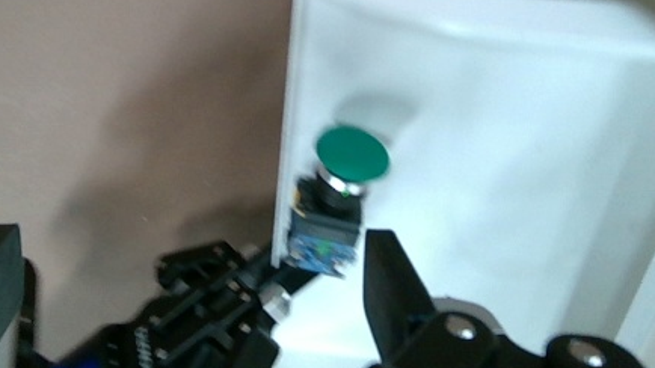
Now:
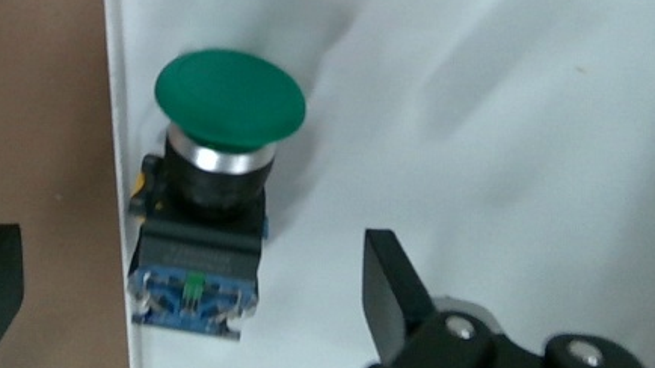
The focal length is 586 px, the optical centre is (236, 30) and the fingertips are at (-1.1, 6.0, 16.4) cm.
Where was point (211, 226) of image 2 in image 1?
[335, 217]
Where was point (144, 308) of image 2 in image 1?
[293, 257]
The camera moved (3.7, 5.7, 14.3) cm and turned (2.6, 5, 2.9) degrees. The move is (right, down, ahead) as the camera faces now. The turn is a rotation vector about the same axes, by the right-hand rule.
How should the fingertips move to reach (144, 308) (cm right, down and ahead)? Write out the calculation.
Match in image 1: (293, 257)
Lens distortion: small
Without the rotation = (293, 257) rotated by (-2.6, -5, -2.9) degrees = (255, 285)
Shift in x = 255 - 144 = 111 px
Pixels from centre = 255 - 236 = 19 px
Depth = (focal length * move right - pixels from centre * move ahead) / shift = (586 * 3.7 - 19 * 14.3) / 111 = (2168.2 - 271.7) / 111 = 1896.5 / 111 = 17.1 cm
Right of the camera = (x - centre x) * depth / focal length = (144 - 236) * 17.1 / 586 = -2.7 cm
Down from the camera = (y - centre y) * depth / focal length = (308 - 30) * 17.1 / 586 = 8.1 cm
Offset = (right, down, depth) - fingertips = (-2.7, 8.1, 17.1) - (-1.1, 6.0, 16.4) = (-1.6, 2.1, 0.7) cm
Between the fingers? no
